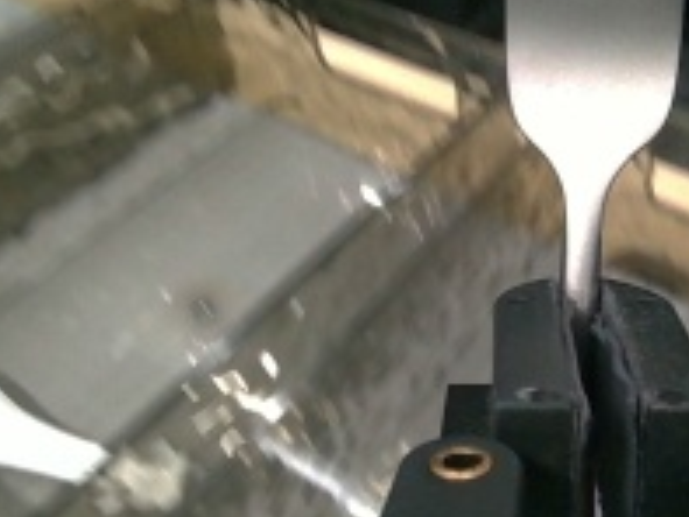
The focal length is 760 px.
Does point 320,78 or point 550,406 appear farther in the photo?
point 320,78

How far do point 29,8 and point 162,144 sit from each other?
0.501 feet

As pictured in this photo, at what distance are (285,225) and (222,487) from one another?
13.0 cm

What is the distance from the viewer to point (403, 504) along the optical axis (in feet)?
0.208

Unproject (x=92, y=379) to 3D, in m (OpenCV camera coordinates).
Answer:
(-0.097, 0.048, 0.325)

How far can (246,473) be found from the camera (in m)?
0.284

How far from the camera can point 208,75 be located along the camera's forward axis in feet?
1.460

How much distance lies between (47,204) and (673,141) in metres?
0.291

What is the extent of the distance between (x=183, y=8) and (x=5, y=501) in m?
0.259

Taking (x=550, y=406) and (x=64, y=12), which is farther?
(x=64, y=12)

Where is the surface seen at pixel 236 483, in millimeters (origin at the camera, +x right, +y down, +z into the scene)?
(-37, 81, 282)

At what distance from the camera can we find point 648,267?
0.312m

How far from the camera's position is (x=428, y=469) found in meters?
0.068

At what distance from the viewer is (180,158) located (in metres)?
0.409

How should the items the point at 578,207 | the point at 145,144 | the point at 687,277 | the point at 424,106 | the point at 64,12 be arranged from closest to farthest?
the point at 578,207
the point at 687,277
the point at 424,106
the point at 145,144
the point at 64,12

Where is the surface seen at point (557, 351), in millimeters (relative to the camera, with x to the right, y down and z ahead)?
(24, 10, 82)

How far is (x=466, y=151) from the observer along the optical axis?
0.962 feet

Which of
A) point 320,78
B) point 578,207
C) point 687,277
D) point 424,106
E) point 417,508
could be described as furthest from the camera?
point 320,78

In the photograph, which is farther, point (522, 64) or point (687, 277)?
point (687, 277)

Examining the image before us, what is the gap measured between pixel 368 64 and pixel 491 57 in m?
0.070

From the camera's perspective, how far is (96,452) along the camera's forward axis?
0.300 m

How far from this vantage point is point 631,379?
7.6 centimetres

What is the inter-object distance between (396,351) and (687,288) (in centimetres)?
12.6
